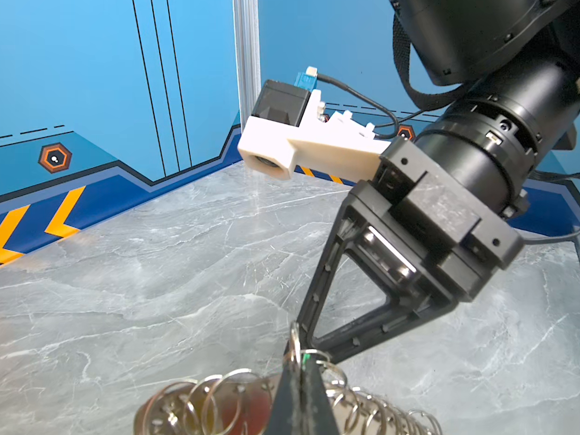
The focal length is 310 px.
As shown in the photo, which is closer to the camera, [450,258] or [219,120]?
[450,258]

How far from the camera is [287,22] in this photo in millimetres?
703

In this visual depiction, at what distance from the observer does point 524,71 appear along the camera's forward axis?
153 mm

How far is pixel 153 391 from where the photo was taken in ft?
0.992

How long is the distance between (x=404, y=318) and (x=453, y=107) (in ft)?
0.369

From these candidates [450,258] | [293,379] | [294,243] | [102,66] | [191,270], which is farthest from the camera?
[102,66]

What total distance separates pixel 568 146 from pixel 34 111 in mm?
637

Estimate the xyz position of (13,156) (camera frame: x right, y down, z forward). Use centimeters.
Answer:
(-41.0, -8.7, 47.5)

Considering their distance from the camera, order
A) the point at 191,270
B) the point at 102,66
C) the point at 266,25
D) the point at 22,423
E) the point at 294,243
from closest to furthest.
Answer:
1. the point at 22,423
2. the point at 191,270
3. the point at 294,243
4. the point at 102,66
5. the point at 266,25

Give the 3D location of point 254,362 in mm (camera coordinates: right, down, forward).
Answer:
(-36, 136, 325)

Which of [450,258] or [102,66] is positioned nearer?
[450,258]

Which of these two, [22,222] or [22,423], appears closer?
[22,423]

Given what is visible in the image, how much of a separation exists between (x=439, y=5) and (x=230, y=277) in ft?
1.225

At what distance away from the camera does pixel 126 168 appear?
24.49 inches

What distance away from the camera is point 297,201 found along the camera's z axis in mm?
627

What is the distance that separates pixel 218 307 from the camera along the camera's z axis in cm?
38.9

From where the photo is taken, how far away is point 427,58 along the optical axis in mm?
157

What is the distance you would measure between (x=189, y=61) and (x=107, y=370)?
1.897 ft

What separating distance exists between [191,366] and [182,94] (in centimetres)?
54.7

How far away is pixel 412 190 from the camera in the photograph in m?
0.131

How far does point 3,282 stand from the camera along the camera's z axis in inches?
16.96

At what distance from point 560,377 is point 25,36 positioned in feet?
2.515

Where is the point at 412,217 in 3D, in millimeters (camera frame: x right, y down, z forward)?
(54, -1, 134)
